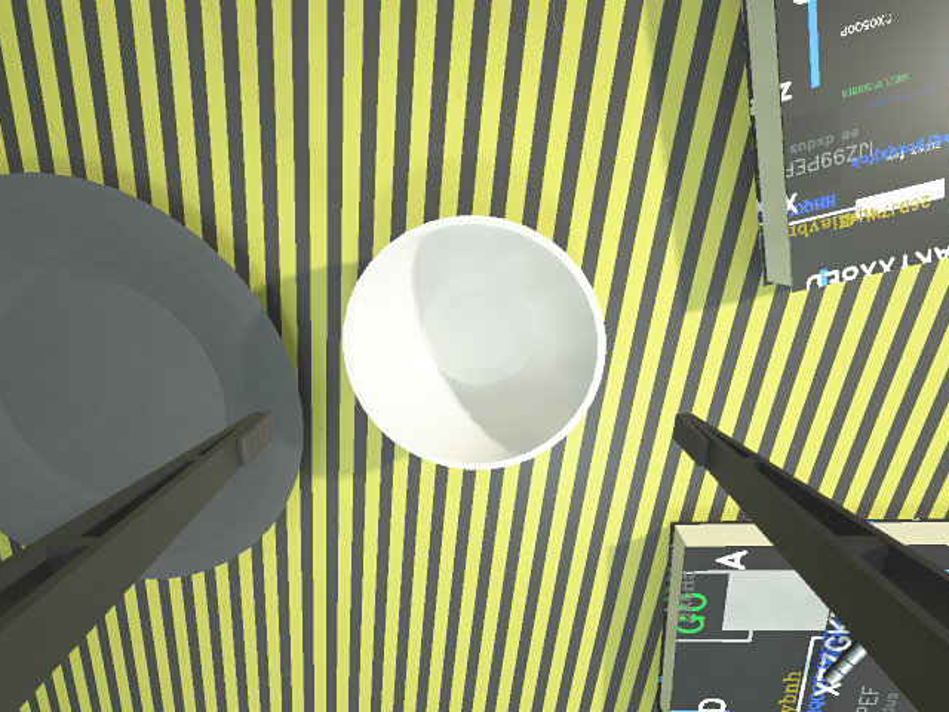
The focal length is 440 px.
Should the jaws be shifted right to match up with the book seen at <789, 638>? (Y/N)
Y.
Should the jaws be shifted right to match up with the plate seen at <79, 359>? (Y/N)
N.
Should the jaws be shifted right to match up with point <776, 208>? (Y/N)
Y.
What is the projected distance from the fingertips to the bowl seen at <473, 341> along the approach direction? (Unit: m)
0.107 m.
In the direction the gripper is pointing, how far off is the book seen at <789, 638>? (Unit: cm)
7.7 cm.
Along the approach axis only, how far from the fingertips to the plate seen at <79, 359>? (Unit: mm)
121 mm.
